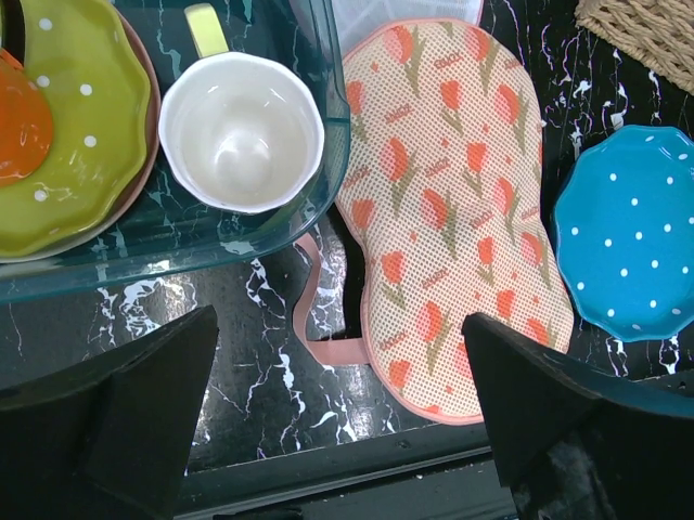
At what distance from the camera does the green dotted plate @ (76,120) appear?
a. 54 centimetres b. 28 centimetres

b. 28 centimetres

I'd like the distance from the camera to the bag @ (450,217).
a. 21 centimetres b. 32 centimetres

b. 32 centimetres

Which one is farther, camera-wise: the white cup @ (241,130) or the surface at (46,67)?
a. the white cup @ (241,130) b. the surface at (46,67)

b. the surface at (46,67)

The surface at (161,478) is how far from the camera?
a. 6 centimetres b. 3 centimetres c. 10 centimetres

c. 10 centimetres

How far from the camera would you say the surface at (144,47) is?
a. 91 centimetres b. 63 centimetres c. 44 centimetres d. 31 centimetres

d. 31 centimetres

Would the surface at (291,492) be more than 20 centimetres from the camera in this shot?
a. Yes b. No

a. Yes

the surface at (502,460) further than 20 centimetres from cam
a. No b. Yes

a. No

